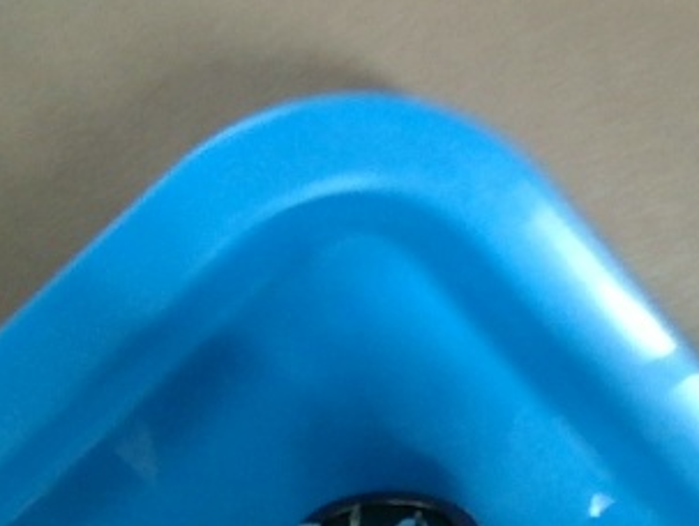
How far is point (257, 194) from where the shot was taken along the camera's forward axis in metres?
0.12

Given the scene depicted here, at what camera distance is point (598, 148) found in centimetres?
15.3

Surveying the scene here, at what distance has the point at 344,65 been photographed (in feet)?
0.49

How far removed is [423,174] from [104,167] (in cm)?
6.0

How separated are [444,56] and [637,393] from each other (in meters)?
0.06

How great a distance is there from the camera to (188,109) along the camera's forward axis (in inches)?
5.94

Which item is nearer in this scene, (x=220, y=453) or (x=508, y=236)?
(x=508, y=236)

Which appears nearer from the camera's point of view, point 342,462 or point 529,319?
point 529,319

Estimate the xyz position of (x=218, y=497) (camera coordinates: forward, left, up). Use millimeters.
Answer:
(161, 23, -42)

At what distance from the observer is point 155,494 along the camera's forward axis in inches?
6.34

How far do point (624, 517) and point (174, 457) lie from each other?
8.4 cm

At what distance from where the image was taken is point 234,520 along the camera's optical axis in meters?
0.16

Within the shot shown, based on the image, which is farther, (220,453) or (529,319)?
(220,453)

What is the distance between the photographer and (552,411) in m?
0.16

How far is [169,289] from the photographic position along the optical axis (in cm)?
12.2

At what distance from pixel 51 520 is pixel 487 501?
0.08 metres

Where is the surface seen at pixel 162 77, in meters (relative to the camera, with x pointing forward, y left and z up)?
(0.150, 0.030, 0.030)

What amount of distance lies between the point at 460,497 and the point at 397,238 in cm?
5.1

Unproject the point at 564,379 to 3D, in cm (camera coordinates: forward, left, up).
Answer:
(14.9, -3.6, -2.0)

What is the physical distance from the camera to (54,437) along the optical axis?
14.0 cm

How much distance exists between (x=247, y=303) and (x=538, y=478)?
0.205 feet
